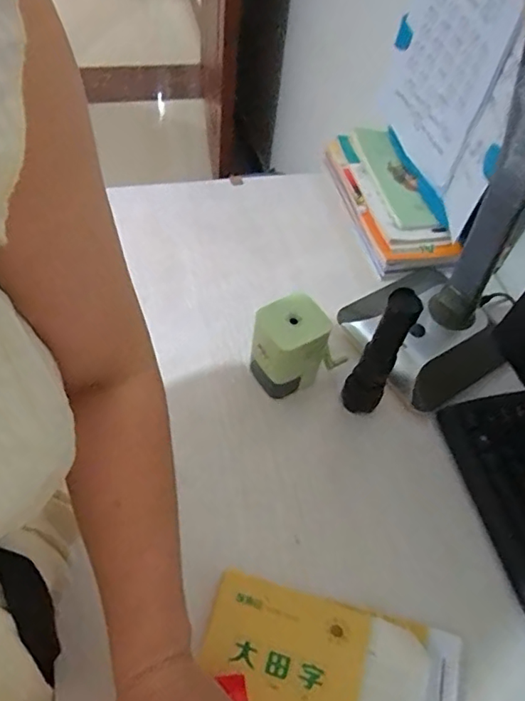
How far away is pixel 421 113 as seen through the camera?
72.5 cm

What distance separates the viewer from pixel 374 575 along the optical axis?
51.5 cm

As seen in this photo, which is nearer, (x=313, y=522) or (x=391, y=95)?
(x=313, y=522)

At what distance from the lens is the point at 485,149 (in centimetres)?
61.0

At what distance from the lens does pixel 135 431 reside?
13.53 inches

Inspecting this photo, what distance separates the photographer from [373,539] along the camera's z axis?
536 millimetres

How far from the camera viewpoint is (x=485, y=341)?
2.484ft

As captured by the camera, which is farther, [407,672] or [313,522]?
[313,522]

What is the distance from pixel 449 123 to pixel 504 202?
0.233 metres

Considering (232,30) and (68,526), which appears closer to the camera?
(68,526)

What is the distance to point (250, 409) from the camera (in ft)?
1.953

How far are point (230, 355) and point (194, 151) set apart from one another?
5.843 ft

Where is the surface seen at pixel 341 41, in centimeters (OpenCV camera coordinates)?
(15.3, -59.3, 103.5)

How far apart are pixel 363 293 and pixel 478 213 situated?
7.72 inches

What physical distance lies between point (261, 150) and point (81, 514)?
5.372 feet

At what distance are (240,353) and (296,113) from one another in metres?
0.969

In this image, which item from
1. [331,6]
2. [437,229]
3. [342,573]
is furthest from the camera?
[331,6]

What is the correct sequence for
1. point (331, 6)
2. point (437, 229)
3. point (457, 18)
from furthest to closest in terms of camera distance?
1. point (331, 6)
2. point (437, 229)
3. point (457, 18)

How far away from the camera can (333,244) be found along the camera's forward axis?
0.739m

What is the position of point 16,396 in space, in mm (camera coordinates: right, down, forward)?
(-113, 21, 246)

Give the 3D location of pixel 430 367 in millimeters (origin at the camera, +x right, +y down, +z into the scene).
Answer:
(231, 23, 741)

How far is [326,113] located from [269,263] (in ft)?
2.093

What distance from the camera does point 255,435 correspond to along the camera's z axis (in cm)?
57.9
